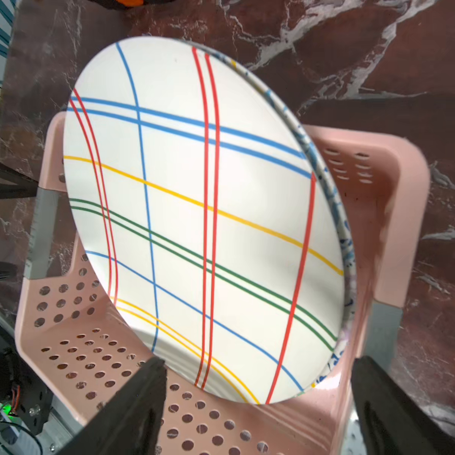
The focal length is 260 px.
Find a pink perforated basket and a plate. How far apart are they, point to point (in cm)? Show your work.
Pink perforated basket: at (78, 343), depth ≈ 25.9 cm
Plate: at (181, 192), depth ≈ 16.5 cm
Offset in the image plane ≈ 18.8 cm
Depth offset = 25.9 - 16.5 = 9.4 cm
Distance = √(offset in the image plane² + depth offset²) = √(18.8² + 9.4²) = 21.0 cm
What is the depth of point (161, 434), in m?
0.19
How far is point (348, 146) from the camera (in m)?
0.12
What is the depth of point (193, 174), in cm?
15.6
